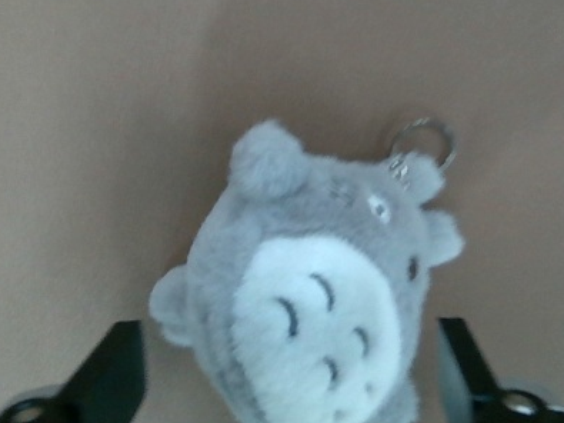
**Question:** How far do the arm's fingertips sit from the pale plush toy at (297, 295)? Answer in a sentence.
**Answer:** The gap from the gripper tips to the pale plush toy at (297, 295) is around 3.6 cm.

